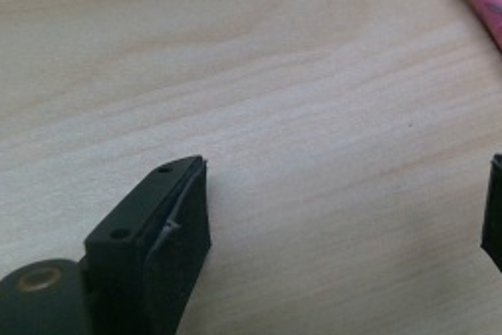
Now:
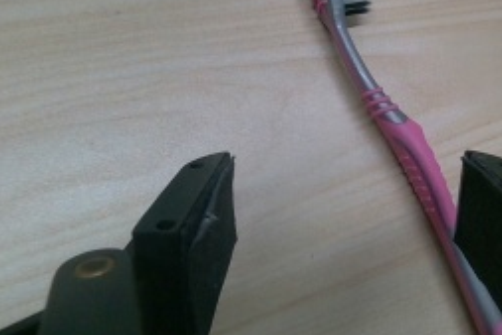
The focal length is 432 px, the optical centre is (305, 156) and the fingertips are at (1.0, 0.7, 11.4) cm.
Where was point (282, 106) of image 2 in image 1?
out of view
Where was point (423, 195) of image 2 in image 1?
out of view
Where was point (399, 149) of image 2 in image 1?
[494, 17]
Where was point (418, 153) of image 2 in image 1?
out of view
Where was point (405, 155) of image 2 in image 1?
[501, 21]
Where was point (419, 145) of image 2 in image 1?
out of view
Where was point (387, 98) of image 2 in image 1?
out of view
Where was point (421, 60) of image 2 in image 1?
out of view
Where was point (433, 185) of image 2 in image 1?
out of view
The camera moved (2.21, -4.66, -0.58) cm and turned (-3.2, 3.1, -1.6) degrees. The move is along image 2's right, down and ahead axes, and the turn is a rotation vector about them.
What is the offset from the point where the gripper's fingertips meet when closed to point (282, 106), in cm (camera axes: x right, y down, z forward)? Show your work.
Same point in image 1: out of view, so can't triangulate
Estimated depth ≈ 14.0 cm
Right of the camera = (x − centre x) × depth / focal length = (282 − 305) × 14.0 / 432 = -0.7 cm
Down from the camera = (y − centre y) × depth / focal length = (106 − 156) × 14.0 / 432 = -1.6 cm
Offset = (right, down, depth) − fingertips = (-0.7, -1.6, 14.0) − (1.0, 0.7, 11.4) = (-1.7, -2.3, 2.6) cm
Would the fingertips close on that exact spot? no
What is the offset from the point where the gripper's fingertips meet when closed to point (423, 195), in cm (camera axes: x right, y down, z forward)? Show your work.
Same point in image 1: out of view, so can't triangulate
Estimated depth ≈ 13.9 cm
Right of the camera = (x − centre x) × depth / focal length = (423 − 305) × 13.9 / 432 = 3.8 cm
Down from the camera = (y − centre y) × depth / focal length = (195 − 156) × 13.9 / 432 = 1.3 cm
Offset = (right, down, depth) − fingertips = (3.8, 1.3, 13.9) − (1.0, 0.7, 11.4) = (2.8, 0.6, 2.5) cm
Would the fingertips close on that exact spot? no
